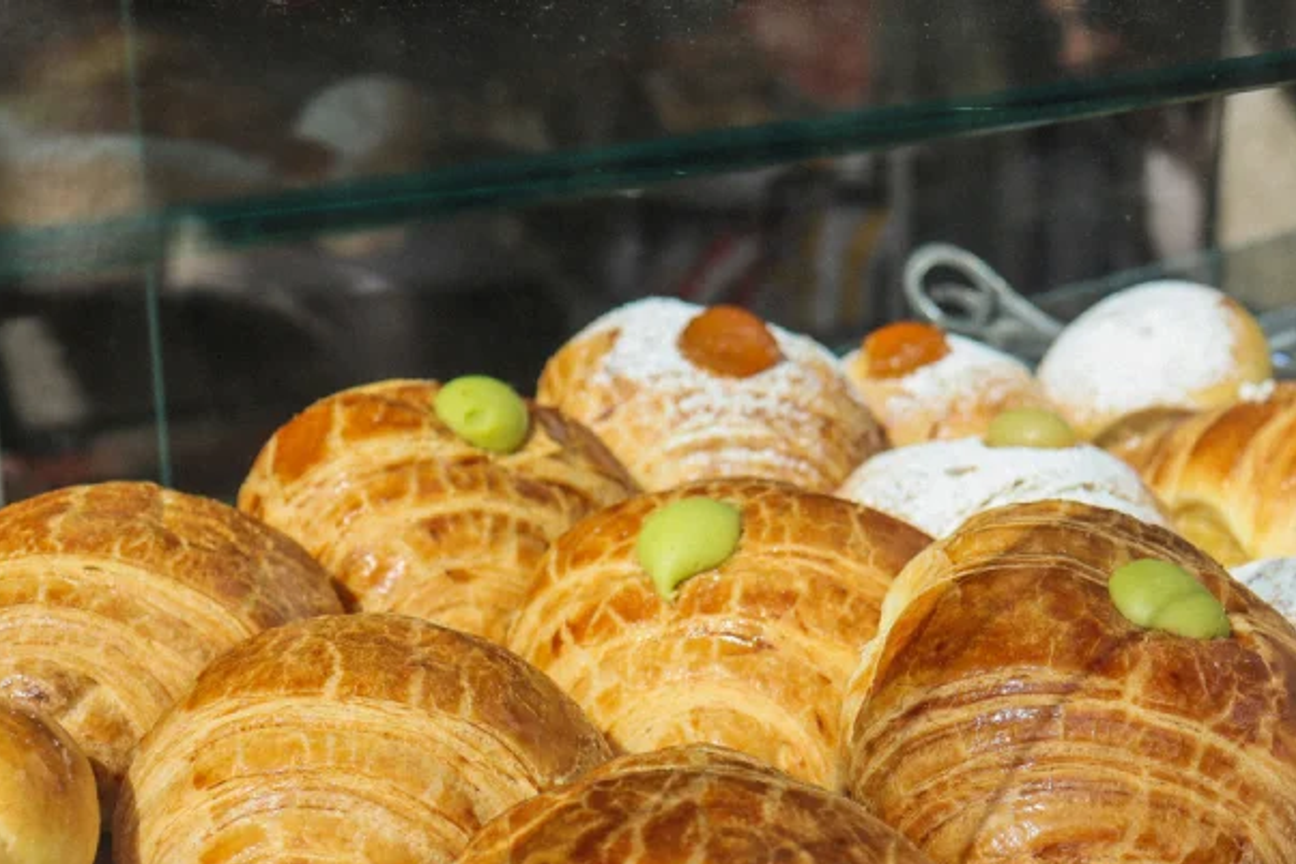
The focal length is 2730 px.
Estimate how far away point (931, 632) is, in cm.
55.6
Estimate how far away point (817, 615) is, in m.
0.60
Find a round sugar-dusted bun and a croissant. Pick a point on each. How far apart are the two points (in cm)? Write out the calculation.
Round sugar-dusted bun: at (712, 398), depth ~ 73.9 cm
Croissant: at (1099, 768), depth ~ 53.6 cm
Difference across the image ~ 12.1 cm
Depth difference = 73.9 - 53.6 = 20.3 cm
Straight-line distance = sqrt(difference across the image**2 + depth difference**2) = sqrt(12.1**2 + 20.3**2) = 23.6 cm
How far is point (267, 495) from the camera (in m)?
0.66
